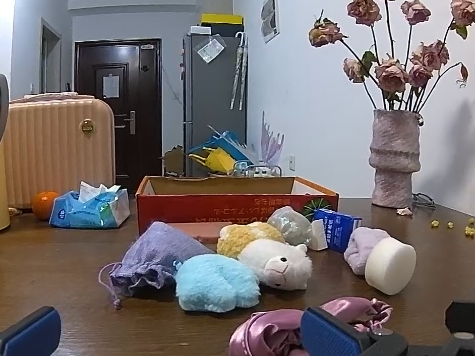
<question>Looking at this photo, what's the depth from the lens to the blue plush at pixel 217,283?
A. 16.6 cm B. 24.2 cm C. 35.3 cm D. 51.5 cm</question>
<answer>C</answer>
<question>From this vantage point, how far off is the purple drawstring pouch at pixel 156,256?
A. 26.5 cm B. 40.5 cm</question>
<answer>B</answer>
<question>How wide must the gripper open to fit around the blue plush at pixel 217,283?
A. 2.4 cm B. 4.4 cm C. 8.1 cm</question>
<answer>C</answer>
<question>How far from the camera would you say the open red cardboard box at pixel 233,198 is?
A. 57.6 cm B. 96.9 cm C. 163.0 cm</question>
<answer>A</answer>
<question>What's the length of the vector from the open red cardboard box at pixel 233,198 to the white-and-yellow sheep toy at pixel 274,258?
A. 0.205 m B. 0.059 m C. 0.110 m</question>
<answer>A</answer>
